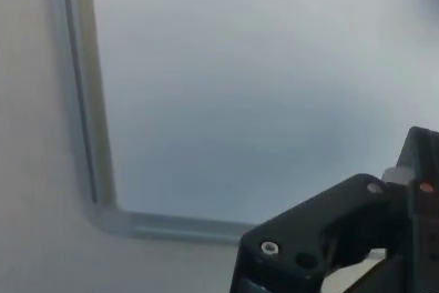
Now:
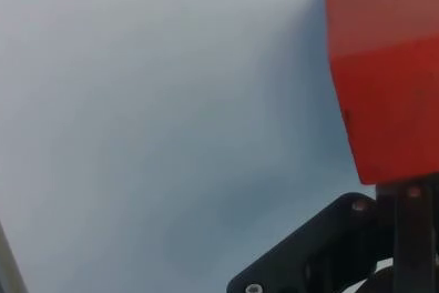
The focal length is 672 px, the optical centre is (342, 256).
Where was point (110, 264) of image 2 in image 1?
[200, 122]
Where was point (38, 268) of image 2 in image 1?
[127, 119]
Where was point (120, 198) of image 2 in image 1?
[227, 43]
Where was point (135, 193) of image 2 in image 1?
[244, 39]
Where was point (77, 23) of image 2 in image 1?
out of view
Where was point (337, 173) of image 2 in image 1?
out of view
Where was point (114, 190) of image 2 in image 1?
[223, 33]
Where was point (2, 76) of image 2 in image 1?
out of view
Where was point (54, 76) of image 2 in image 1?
out of view
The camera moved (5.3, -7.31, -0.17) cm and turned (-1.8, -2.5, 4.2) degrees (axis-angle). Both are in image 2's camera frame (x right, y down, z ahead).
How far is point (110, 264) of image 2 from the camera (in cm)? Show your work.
Same point in image 1: (200, 122)
Lens distortion: small
Without the rotation = (200, 122) rotated by (1.8, 2.5, -4.2) degrees = (219, 111)
Disparity in y = 111 - 264 = -153 px
Pixels from centre = 111 - 256 = -145 px
Depth = (focal length × move down - pixels from centre × move ahead) / disparity = (672 × (-7.31) - (-145) × (-0.17)) / (-153) = (-4912.32 - 24.65) / (-153) = -4936.97 / (-153) = 32.3 cm
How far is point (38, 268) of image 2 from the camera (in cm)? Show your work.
Same point in image 1: (127, 119)
Lens distortion: small
Without the rotation = (127, 119) rotated by (1.8, 2.5, -4.2) degrees = (147, 114)
Disparity in y = 114 - 268 = -154 px
Pixels from centre = 114 - 256 = -142 px
Depth = (focal length × move down - pixels from centre × move ahead) / disparity = (672 × (-7.31) - (-142) × (-0.17)) / (-154) = (-4912.32 - 24.14) / (-154) = -4936.46 / (-154) = 32.1 cm
